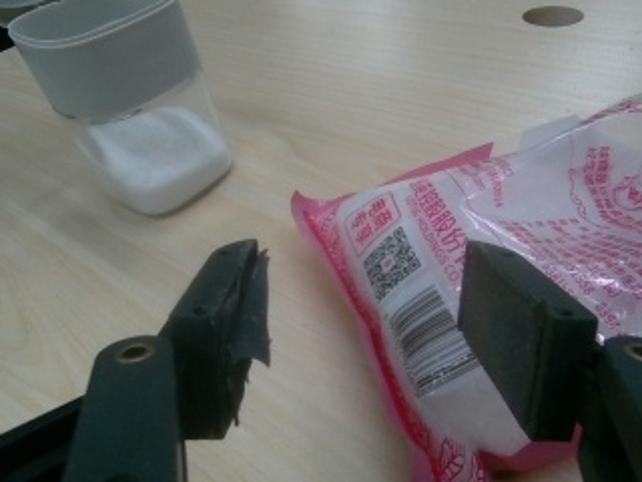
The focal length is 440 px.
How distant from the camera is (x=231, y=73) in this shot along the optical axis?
39.3 cm

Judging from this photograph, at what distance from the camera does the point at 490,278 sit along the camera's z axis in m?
0.086

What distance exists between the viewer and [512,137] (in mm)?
270

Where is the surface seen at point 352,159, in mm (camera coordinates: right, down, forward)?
(20, -51, 277)

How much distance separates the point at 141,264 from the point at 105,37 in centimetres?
11.1

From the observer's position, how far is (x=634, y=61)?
0.316m

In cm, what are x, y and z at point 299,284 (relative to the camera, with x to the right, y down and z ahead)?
(-1.0, 2.1, 21.0)

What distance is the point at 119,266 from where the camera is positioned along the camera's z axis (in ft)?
0.775

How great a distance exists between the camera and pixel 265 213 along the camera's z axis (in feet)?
0.820

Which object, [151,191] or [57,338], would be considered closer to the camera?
[57,338]

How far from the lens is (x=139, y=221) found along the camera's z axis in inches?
10.26

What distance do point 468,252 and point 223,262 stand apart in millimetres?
52

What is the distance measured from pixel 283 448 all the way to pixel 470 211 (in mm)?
106

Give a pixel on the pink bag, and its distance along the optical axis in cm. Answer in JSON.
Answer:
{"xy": [538, 229], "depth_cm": 14.0}

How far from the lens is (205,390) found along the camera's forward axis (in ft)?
0.232

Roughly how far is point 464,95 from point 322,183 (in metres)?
0.135

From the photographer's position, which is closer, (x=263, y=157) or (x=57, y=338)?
(x=57, y=338)

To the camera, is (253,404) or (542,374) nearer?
(542,374)
